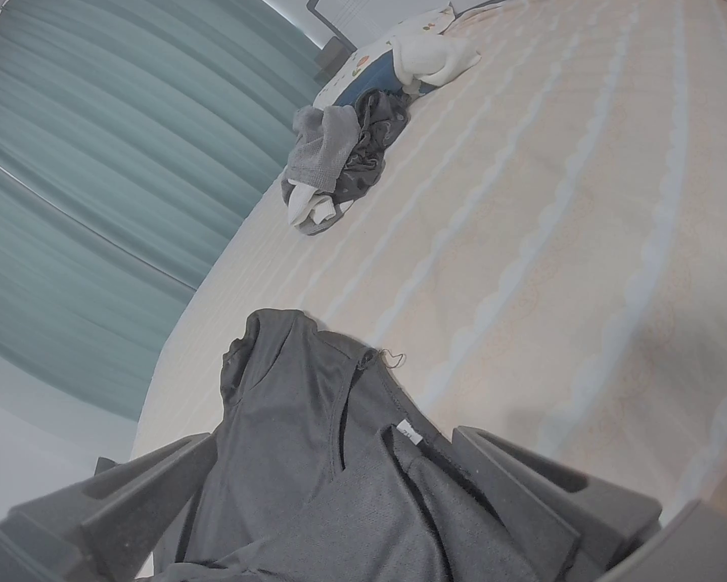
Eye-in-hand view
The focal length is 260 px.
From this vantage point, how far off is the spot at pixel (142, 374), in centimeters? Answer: 158.9
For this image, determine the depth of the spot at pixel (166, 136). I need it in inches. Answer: 40.4
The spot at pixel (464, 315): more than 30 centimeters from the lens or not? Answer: no
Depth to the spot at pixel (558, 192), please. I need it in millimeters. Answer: 172
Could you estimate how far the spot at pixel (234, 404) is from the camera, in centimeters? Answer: 32.3
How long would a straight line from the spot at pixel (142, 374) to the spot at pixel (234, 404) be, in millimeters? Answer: 2085
